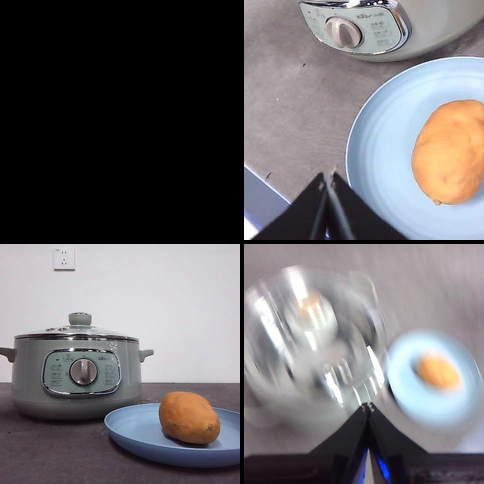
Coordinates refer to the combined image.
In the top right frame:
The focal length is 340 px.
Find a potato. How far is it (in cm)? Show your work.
Position in the image: (453, 151)
Opposite edges: (435, 203), (470, 99)
Span in the image = sqrt((470 - 435)^2 + (203 - 99)^2) = 110 px
Real span ≈ 9.5 cm
Distance from the camera = focal length * real span / span in the image = 340 * 9.5 / 110 = 29.4 cm
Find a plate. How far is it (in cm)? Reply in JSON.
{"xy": [383, 155], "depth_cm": 35.5}
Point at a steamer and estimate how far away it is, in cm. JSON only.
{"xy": [458, 2], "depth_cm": 32.4}
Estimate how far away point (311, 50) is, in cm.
47.4
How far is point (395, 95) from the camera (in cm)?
37.1
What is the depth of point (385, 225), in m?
0.091
